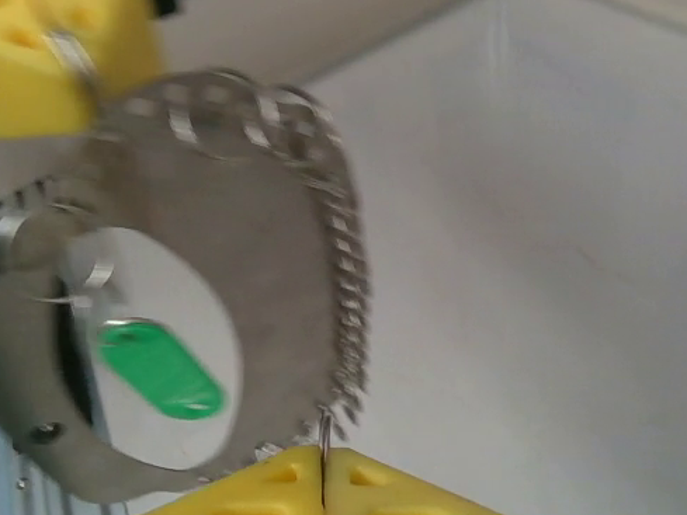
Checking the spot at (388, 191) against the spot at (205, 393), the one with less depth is the spot at (205, 393).
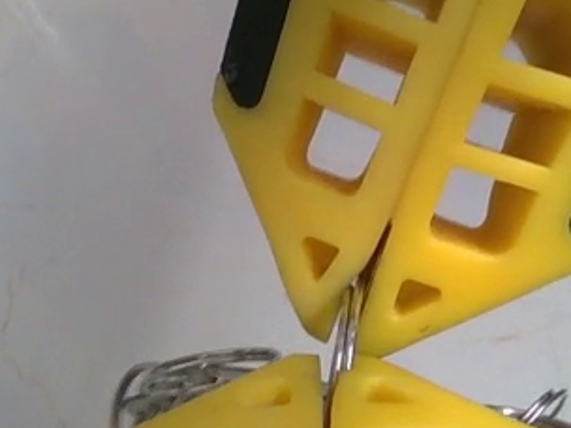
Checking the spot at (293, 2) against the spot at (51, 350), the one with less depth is the spot at (293, 2).
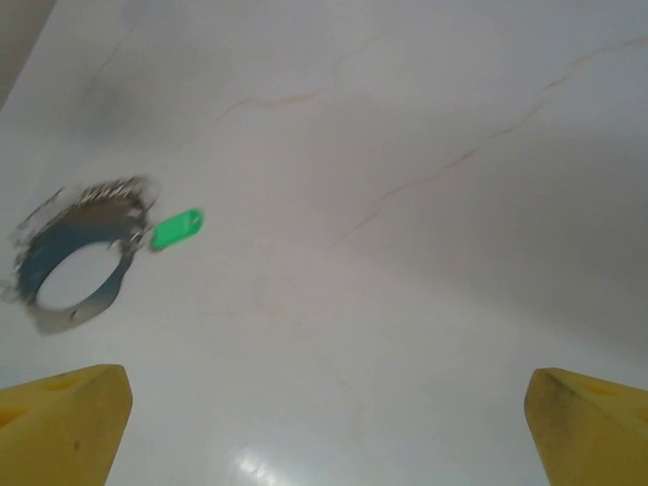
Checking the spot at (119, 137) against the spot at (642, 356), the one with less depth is the spot at (642, 356).
